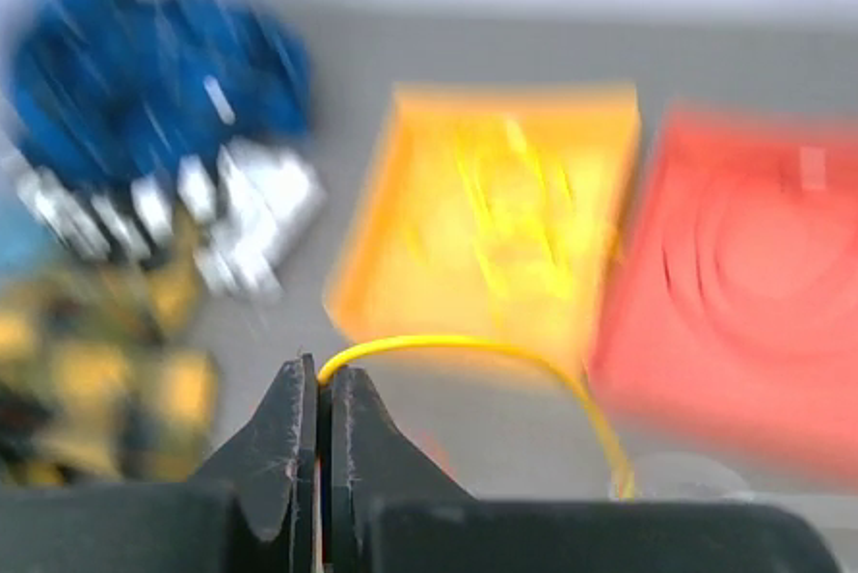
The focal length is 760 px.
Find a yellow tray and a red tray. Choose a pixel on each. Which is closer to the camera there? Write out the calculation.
Yellow tray: pixel (484, 230), depth ≈ 58.0 cm
Red tray: pixel (779, 311), depth ≈ 47.4 cm
Depths: 47.4 < 58.0
Closer: red tray
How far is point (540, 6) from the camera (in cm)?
68.1
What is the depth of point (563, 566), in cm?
3.2
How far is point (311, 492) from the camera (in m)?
0.09
